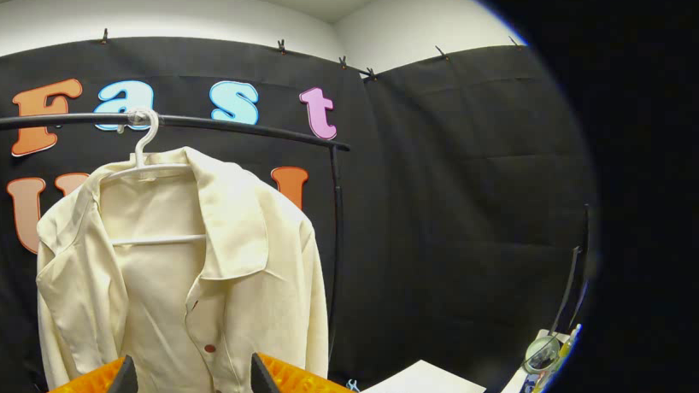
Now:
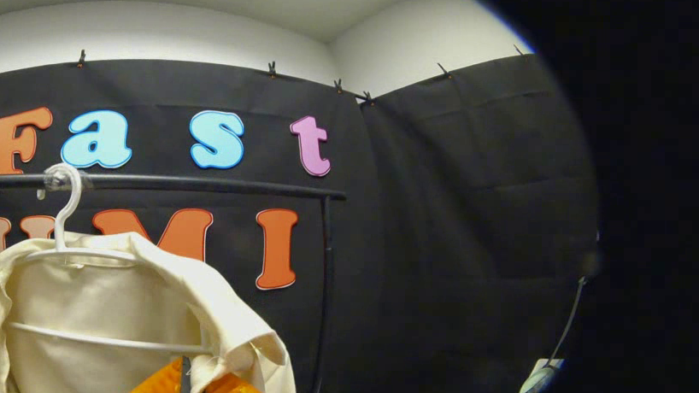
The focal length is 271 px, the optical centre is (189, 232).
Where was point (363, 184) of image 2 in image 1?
[367, 151]
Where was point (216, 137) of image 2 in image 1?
[234, 104]
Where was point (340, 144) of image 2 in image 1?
[345, 113]
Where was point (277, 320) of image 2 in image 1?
hidden
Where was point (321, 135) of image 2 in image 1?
[328, 104]
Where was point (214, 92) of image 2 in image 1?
[230, 65]
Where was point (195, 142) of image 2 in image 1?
[215, 107]
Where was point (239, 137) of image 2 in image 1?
[254, 104]
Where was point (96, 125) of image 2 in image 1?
[123, 93]
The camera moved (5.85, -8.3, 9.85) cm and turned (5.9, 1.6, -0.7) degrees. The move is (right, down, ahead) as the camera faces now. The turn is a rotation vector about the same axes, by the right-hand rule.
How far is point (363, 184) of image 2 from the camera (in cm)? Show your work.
Match in image 1: (367, 151)
Lens distortion: too large to triangulate
Depth ≈ 103.0 cm
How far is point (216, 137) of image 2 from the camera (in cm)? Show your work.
Match in image 1: (234, 104)
Lens distortion: too large to triangulate
Depth ≈ 90.8 cm
